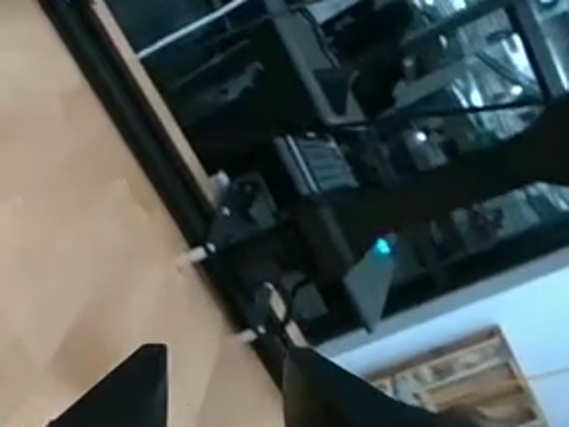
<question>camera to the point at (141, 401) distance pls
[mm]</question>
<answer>Around 79 mm</answer>
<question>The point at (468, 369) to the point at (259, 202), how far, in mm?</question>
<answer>Around 3122 mm</answer>
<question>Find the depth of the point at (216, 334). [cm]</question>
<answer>Around 64.9 cm</answer>
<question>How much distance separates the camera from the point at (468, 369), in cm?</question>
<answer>Around 372.8 cm</answer>
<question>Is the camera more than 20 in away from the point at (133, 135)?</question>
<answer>Yes</answer>
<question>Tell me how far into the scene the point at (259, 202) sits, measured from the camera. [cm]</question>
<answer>Around 89.9 cm</answer>
